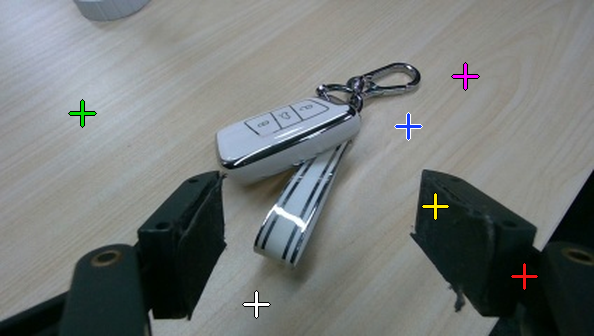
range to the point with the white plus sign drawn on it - 0.123 metres
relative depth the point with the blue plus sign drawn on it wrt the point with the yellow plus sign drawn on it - 0.077 metres
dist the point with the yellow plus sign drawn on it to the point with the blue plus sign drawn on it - 0.086 metres
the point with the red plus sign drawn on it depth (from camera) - 0.063 metres
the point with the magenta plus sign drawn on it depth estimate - 0.179 metres
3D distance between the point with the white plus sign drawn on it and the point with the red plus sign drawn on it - 0.093 metres
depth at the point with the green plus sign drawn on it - 0.182 metres
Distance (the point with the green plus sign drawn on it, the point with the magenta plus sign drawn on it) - 0.231 metres
